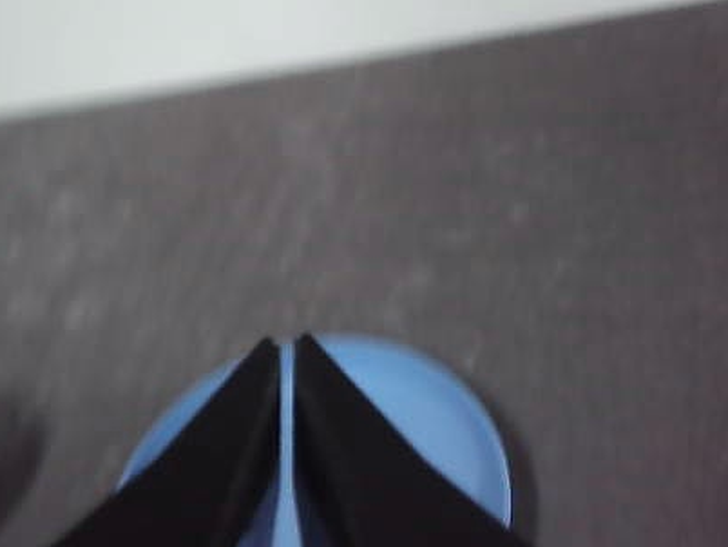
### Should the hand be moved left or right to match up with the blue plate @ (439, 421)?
right

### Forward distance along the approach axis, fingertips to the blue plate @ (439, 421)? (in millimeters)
245

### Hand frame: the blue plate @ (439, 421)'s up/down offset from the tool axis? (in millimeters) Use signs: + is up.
-205

